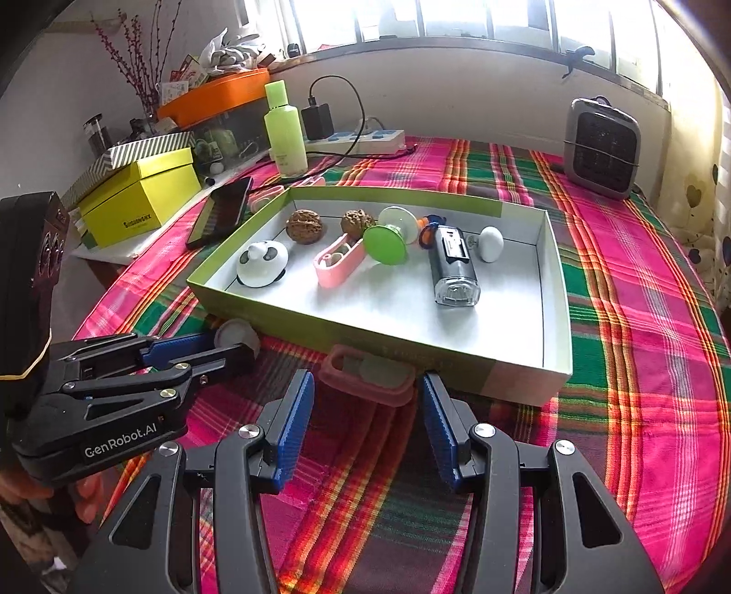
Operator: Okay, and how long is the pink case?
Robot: 47 millimetres
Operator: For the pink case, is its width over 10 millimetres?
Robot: Yes
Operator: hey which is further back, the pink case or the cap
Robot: The cap
